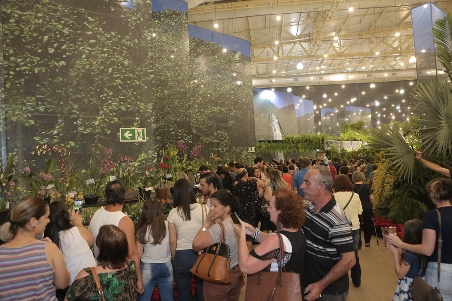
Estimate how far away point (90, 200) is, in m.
4.055
